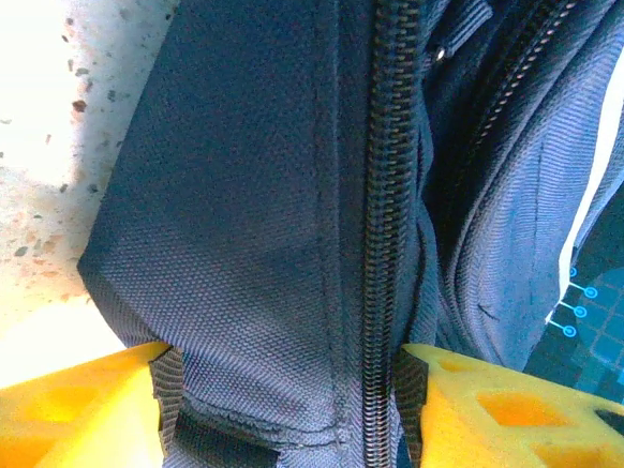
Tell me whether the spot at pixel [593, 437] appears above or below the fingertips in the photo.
below
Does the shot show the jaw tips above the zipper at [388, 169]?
no
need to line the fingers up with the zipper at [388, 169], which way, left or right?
right
